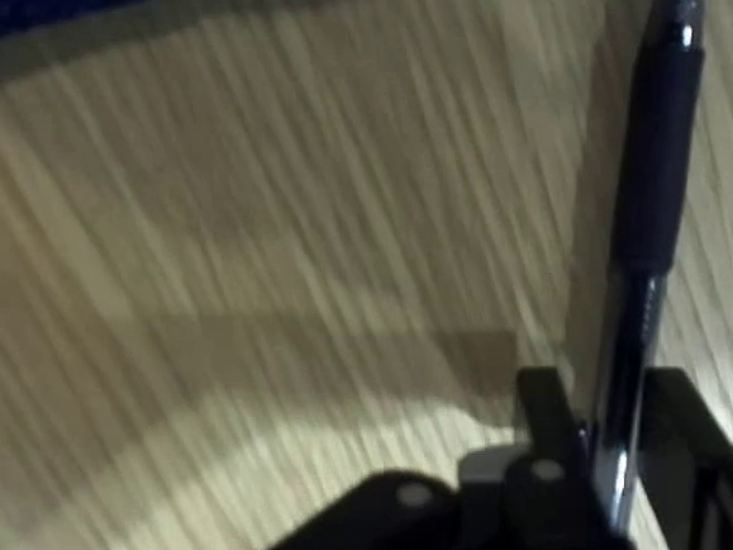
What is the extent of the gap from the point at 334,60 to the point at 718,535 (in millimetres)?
96

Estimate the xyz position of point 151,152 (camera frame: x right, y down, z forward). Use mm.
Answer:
(-36, -21, 163)

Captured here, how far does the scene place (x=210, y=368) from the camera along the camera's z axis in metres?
0.176

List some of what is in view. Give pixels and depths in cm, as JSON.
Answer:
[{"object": "dark pen", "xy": [657, 148], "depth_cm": 15.3}]

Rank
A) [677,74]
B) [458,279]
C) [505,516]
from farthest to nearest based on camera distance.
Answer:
[458,279]
[677,74]
[505,516]

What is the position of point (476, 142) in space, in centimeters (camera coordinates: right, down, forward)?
(1.9, -2.3, 16.1)

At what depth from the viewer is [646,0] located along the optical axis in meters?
0.153

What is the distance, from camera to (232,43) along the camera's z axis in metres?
0.157

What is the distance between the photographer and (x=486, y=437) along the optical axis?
18.0 cm

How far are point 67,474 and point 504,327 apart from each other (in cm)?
9.0

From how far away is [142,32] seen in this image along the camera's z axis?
0.156 meters

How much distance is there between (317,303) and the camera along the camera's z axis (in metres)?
0.171

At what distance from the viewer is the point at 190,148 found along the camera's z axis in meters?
0.162

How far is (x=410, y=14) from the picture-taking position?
0.507 ft

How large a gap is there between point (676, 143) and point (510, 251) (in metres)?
0.034

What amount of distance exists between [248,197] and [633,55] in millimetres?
70

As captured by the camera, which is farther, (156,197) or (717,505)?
(156,197)

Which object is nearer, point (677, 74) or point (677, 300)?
point (677, 74)
